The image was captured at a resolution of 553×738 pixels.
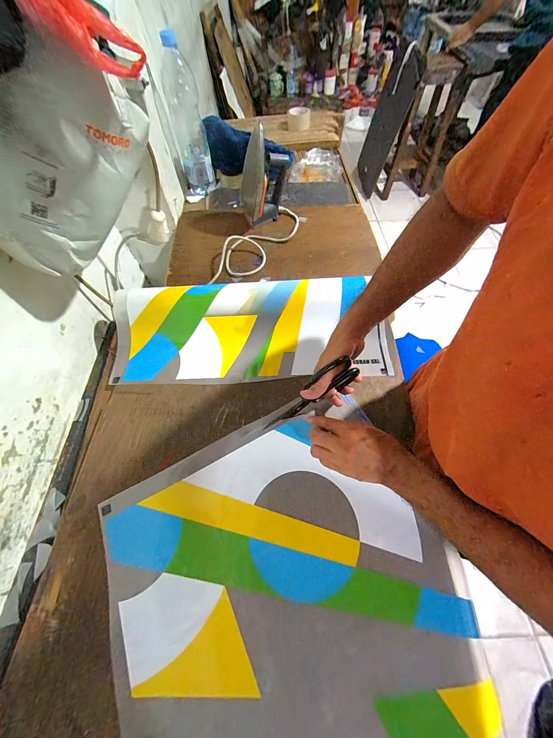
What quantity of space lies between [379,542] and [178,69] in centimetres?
112.4

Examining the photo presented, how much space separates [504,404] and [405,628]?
1.134 ft

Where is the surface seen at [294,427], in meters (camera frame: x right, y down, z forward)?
(0.032, 0.101, 0.458)

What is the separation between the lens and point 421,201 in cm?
227.6

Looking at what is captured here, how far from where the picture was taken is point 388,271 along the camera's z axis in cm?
38.4

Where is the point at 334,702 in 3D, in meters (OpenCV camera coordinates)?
(0.071, 0.406, 0.324)

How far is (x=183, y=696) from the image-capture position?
0.33 metres

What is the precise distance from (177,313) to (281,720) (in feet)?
2.14

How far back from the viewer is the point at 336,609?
373mm

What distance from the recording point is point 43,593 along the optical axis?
0.40 meters

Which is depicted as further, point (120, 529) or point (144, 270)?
point (144, 270)

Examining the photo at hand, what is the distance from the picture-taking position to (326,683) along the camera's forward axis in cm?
33.4

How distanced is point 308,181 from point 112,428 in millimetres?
939

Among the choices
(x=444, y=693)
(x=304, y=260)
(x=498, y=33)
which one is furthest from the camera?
(x=498, y=33)

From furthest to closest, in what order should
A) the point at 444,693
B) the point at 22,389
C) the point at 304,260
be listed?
1. the point at 304,260
2. the point at 22,389
3. the point at 444,693

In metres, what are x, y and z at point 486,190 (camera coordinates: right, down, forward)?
(0.222, -0.188, 0.282)

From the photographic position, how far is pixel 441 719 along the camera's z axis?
31.6cm

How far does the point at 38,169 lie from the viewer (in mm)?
340

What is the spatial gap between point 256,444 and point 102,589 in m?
0.31

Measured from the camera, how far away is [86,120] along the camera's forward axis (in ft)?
1.07

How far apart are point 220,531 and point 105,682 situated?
8.50 inches

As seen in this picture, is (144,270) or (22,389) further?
(144,270)
